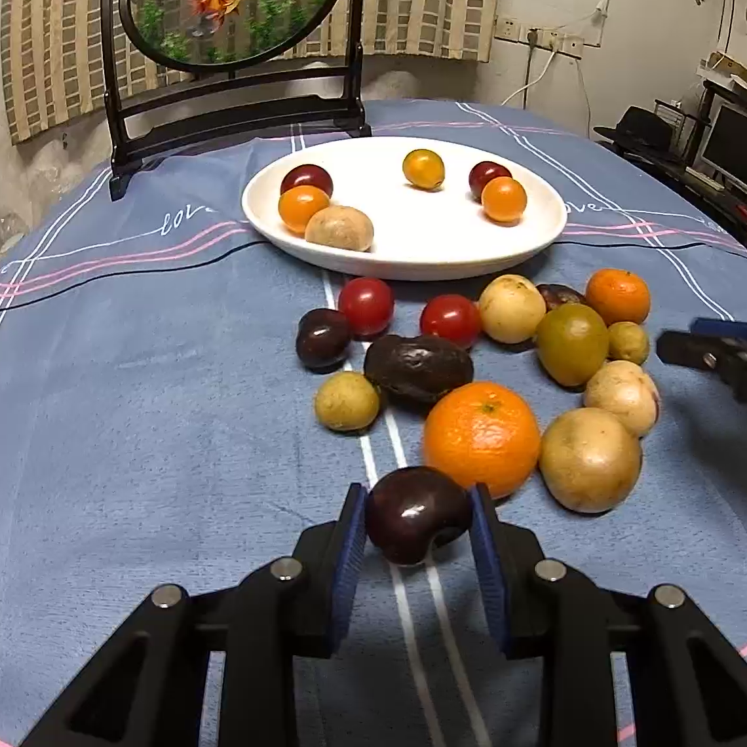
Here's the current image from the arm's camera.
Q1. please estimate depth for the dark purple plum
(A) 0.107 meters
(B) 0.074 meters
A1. A

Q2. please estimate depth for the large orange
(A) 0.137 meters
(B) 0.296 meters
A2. A

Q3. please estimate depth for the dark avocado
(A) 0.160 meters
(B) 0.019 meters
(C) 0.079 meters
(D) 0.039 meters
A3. A

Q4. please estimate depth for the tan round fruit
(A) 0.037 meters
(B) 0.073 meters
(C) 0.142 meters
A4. C

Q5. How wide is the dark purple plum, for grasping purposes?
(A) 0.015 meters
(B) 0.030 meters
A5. B

